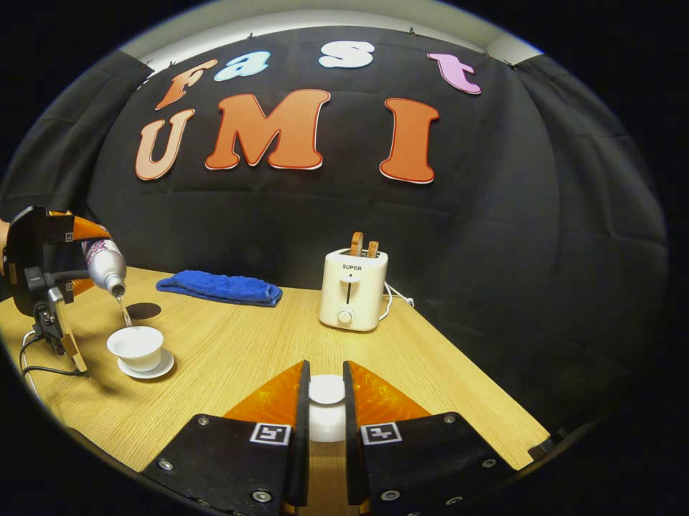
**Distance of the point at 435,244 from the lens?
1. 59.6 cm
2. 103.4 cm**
1. 59.6 cm

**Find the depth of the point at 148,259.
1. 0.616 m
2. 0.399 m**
1. 0.616 m

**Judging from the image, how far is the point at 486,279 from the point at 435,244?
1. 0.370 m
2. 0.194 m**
2. 0.194 m

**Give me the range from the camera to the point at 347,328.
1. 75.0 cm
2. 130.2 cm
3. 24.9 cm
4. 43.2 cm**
4. 43.2 cm

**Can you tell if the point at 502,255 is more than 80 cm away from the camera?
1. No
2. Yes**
1. No

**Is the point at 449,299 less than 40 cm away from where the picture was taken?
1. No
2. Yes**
1. No

